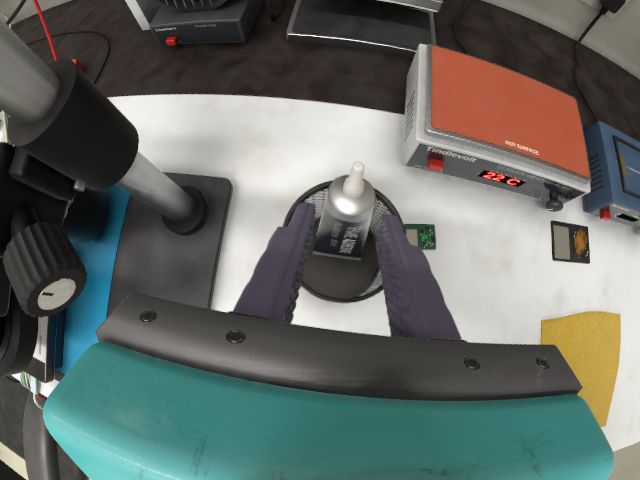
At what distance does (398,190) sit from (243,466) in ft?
0.986

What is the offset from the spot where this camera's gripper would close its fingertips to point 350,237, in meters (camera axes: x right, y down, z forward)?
(0.006, 0.007, 0.032)

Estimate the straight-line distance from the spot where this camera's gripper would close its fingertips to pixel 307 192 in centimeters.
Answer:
3.4

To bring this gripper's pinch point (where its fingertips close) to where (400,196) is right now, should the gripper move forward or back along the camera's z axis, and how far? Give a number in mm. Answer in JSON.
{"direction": "forward", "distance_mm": 106}

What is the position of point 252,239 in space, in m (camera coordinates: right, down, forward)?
(-0.065, 0.000, 0.305)

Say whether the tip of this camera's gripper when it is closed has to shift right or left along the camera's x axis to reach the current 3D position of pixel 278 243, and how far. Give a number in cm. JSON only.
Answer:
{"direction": "left", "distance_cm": 3.6}

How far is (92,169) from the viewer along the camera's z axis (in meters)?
0.135

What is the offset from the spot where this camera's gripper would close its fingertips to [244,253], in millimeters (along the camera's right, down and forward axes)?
(-90, 22, 95)

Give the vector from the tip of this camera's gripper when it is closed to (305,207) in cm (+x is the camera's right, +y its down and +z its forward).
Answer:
(-2.6, -1.0, -1.6)

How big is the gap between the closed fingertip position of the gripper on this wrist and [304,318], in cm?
12.2

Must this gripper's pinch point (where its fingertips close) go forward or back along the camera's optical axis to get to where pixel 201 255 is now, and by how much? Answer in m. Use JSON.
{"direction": "forward", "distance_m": 0.084}

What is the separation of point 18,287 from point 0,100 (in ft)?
0.258

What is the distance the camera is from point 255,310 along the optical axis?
3.85 inches

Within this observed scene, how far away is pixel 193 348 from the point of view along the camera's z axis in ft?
0.215

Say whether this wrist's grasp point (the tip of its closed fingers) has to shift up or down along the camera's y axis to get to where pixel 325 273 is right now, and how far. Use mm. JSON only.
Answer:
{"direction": "down", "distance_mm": 40}

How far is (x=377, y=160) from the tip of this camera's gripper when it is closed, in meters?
0.141

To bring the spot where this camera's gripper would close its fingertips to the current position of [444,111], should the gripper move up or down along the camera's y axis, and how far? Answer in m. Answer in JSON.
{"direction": "up", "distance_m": 0.104}

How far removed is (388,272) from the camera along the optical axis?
0.158 m

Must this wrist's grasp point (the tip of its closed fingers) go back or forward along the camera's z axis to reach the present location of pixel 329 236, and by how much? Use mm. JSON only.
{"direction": "forward", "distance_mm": 39}

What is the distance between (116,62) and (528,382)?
540 mm
